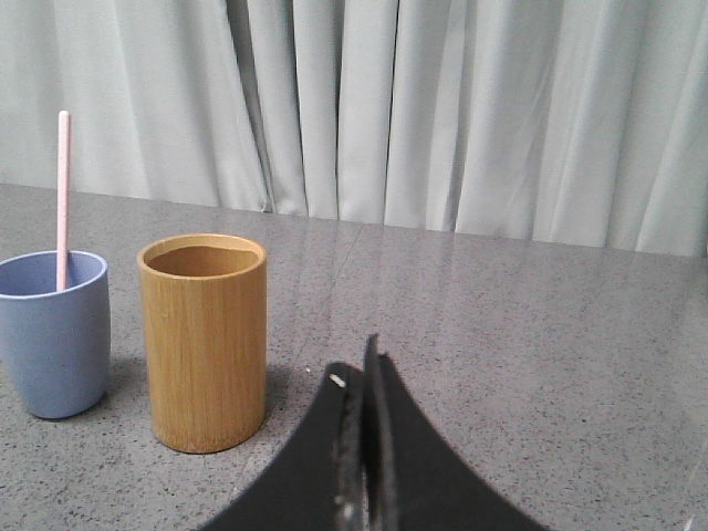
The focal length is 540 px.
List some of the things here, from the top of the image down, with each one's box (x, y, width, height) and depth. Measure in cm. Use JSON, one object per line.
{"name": "white curtain", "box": [0, 0, 708, 256], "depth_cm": 73.3}
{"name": "pink stick", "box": [56, 111, 15, 180], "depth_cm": 38.2}
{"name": "blue cup", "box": [0, 251, 111, 167], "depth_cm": 36.7}

